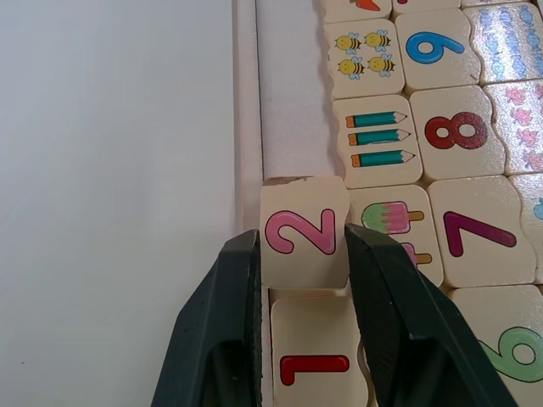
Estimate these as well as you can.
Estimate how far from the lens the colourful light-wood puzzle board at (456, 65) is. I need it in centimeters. It's roughly 12.2 centimeters from the lens.
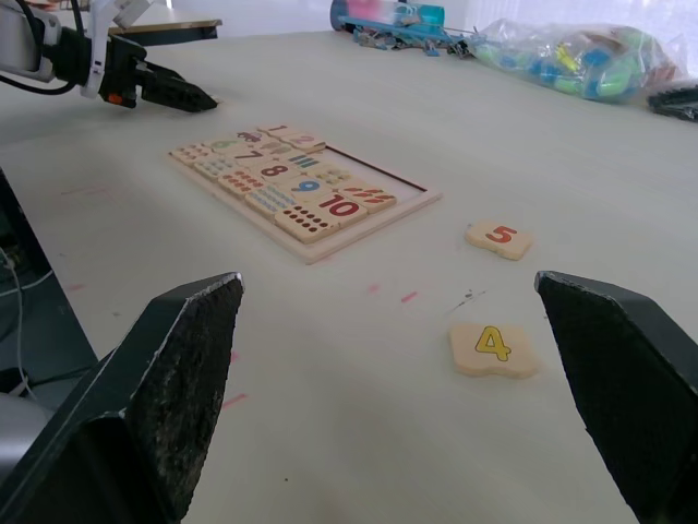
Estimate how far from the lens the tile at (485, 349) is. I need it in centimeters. It's roughly 19.1 centimeters from the lens.
